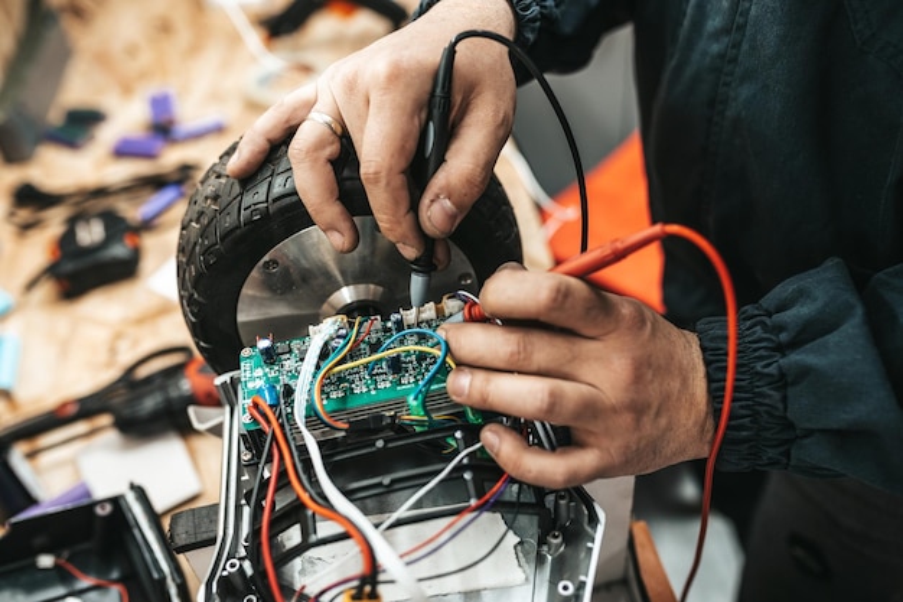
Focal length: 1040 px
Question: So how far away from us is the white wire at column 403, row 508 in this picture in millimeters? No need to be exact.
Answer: 450

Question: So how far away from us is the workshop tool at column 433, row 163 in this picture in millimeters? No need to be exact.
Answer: 515

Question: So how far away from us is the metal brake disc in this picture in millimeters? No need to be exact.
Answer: 563

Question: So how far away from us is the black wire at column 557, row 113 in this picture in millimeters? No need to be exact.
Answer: 551

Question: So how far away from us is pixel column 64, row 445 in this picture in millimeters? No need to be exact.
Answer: 679

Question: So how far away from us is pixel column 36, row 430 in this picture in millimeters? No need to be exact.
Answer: 674

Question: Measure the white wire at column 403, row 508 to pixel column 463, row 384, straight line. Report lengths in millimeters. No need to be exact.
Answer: 59

